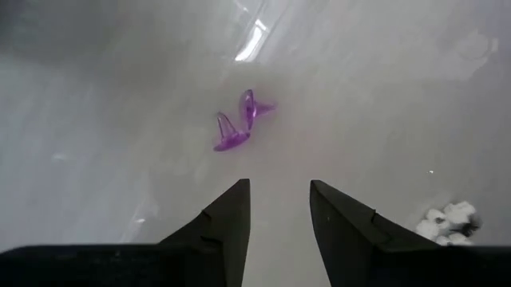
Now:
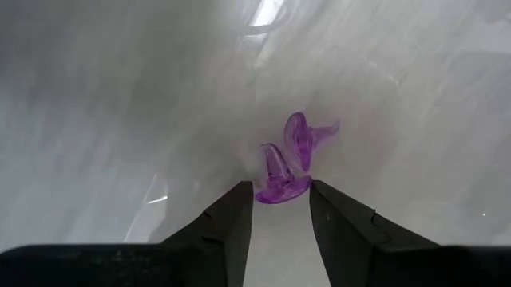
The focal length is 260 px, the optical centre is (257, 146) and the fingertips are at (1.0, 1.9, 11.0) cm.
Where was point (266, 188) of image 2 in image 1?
[220, 143]
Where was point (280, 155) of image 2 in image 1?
[228, 120]
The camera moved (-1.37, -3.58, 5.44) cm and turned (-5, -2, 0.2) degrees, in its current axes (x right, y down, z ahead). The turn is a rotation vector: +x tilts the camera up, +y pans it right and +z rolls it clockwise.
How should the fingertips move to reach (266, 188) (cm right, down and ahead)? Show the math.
Same point in image 1: (220, 143)
Lens distortion: small
Without the rotation = (220, 143) rotated by (5, 2, -0.2) degrees = (229, 120)
Parallax in y = 120 - 188 = -68 px
Pixels from centre = 120 - 146 = -26 px
Depth = (focal length · move down - pixels from centre · move ahead) / parallax = (260 · (-3.58) - (-26) · 5.44) / (-68) = (-930.8 - (-141.44)) / (-68) = -789.36 / (-68) = 11.6 cm
Right of the camera = (x - centre x) · depth / focal length = (266 - 257) · 11.6 / 260 = 0.4 cm
Down from the camera = (y - centre y) · depth / focal length = (188 - 146) · 11.6 / 260 = 1.9 cm
From the fingertips = (right, down, depth) - fingertips = (0.4, 1.9, 11.6) - (1.0, 1.9, 11.0) = (-0.6, 0.0, 0.6) cm
If I closed now, would that point be between the fingertips? maybe
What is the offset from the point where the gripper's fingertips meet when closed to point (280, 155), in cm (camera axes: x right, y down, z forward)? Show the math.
Same point in image 1: (228, 120)
Lens distortion: small
Without the rotation = (228, 120) rotated by (5, 2, -0.2) degrees = (237, 97)
Parallax in y = 97 - 155 = -58 px
Pixels from centre = 97 - 146 = -49 px
Depth = (focal length · move down - pixels from centre · move ahead) / parallax = (260 · (-3.58) - (-49) · 5.44) / (-58) = (-930.8 - (-266.56)) / (-58) = -664.24 / (-58) = 11.5 cm
Right of the camera = (x - centre x) · depth / focal length = (280 - 257) · 11.5 / 260 = 1.0 cm
Down from the camera = (y - centre y) · depth / focal length = (155 - 146) · 11.5 / 260 = 0.4 cm
From the fingertips = (right, down, depth) - fingertips = (1.0, 0.4, 11.5) - (1.0, 1.9, 11.0) = (0.0, -1.5, 0.5) cm
If I closed now, would that point be between the fingertips? maybe
